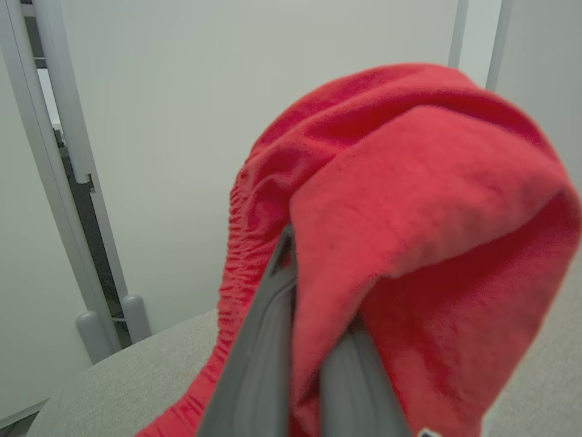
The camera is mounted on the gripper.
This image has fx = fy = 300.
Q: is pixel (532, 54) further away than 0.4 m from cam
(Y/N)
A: Y
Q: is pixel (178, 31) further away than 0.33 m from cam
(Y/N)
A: Y
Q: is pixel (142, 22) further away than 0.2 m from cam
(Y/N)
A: Y
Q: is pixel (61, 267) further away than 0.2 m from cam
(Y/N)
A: Y
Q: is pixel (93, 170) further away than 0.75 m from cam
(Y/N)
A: N
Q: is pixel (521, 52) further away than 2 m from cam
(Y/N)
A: N
